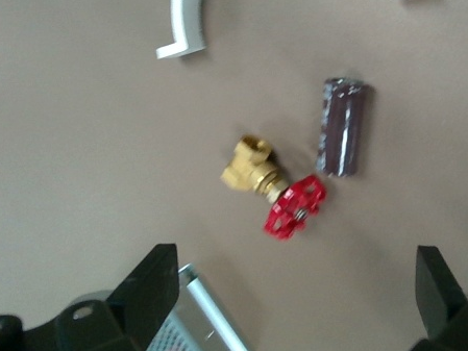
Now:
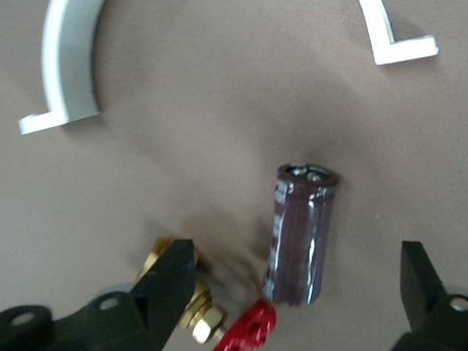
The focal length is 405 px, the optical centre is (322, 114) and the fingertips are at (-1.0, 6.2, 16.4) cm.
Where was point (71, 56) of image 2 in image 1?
[189, 5]
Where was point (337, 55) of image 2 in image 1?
out of view
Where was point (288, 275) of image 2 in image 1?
[332, 152]
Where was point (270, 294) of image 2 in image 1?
[320, 168]
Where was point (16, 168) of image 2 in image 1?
[151, 87]
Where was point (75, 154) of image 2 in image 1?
[189, 77]
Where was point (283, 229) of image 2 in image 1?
[328, 118]
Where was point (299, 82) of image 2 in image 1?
[342, 18]
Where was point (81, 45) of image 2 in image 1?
out of view
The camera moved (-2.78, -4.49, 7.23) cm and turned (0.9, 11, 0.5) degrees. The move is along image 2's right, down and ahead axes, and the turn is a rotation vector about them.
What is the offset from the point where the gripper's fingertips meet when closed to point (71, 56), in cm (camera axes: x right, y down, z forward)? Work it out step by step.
Match in image 1: (189, 5)
Lens distortion: small
Corrected for the turn = (189, 5) rotated by (-0.9, -11, -0.5) degrees = (96, 4)
Shift in y = 4 - 56 = -52 px
Pixels from centre = 4 - 114 = -110 px
Depth = (focal length * move down - pixels from centre * move ahead) / shift = (405 * (-4.49) - (-110) * 7.23) / (-52) = (-1818.45 - (-795.3)) / (-52) = -1023.15 / (-52) = 19.7 cm
Right of the camera ≈ -12.4 cm
Down from the camera ≈ -2.8 cm
Offset = (right, down, depth) - fingertips = (-12.4, -2.8, 19.7) - (-1.0, 6.2, 16.4) = (-11.4, -9.0, 3.3) cm
Between the fingers? no
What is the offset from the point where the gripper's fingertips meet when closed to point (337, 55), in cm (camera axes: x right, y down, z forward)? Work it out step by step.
Match in image 1: out of view, so can't triangulate
Depth ≈ 19.5 cm
Right of the camera = (x - centre x) * depth / focal length = (337 - 322) * 19.5 / 405 = 0.7 cm
Down from the camera = (y - centre y) * depth / focal length = (55 - 114) * 19.5 / 405 = -2.8 cm
Offset = (right, down, depth) - fingertips = (0.7, -2.8, 19.5) - (-1.0, 6.2, 16.4) = (1.7, -9.0, 3.1) cm
Between the fingers? no
